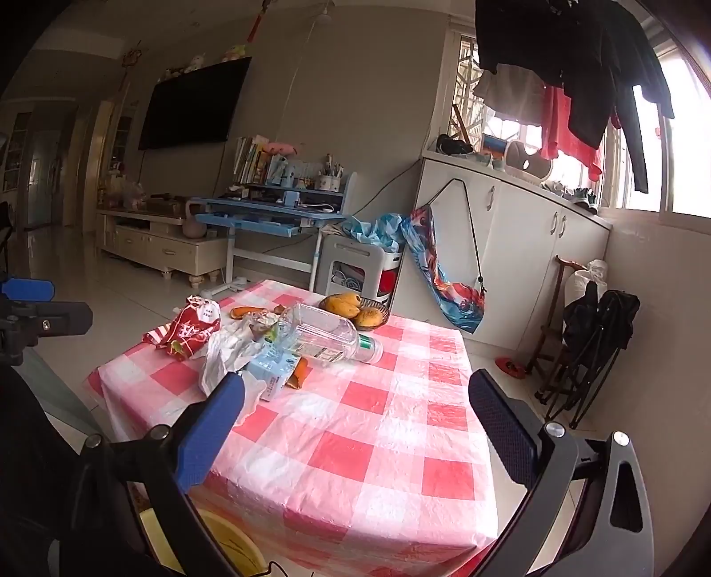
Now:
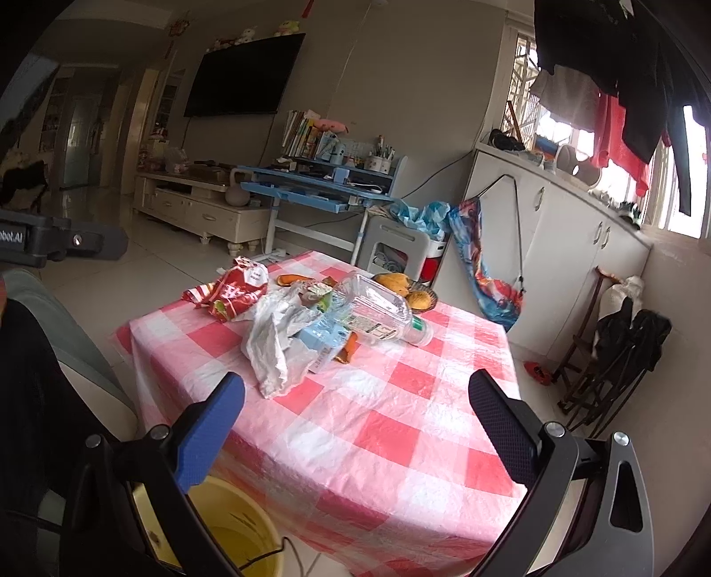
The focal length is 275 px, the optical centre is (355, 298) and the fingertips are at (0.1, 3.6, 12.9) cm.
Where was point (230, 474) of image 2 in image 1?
[209, 503]
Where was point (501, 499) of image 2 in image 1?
[462, 504]
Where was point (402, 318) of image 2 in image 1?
[347, 339]
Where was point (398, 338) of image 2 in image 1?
[348, 358]
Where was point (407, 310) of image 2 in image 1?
[352, 330]
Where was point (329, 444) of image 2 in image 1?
[285, 467]
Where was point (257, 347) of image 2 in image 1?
[211, 383]
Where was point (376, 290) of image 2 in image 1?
[319, 316]
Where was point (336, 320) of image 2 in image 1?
[284, 349]
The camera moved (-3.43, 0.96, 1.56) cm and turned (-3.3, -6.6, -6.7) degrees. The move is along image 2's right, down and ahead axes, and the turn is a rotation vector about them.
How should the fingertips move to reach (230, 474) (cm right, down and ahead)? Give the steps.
Same point in image 1: (209, 503)
Lens distortion: too large to triangulate
Estimated depth ≈ 25.9 cm
Right of the camera ≈ -15.3 cm
Down from the camera ≈ 21.6 cm
Offset = (right, down, depth) - fingertips = (-15.3, 21.6, 25.9) - (0.1, 3.6, 12.9) = (-15.4, 18.0, 13.0) cm
Between the fingers? no
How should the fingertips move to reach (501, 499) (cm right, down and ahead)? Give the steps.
Same point in image 1: (462, 504)
Lens distortion: too large to triangulate
Estimated depth ≈ 17.6 cm
Right of the camera ≈ 13.6 cm
Down from the camera ≈ 18.9 cm
Offset = (right, down, depth) - fingertips = (13.6, 18.9, 17.6) - (0.1, 3.6, 12.9) = (13.5, 15.3, 4.7) cm
Between the fingers? no
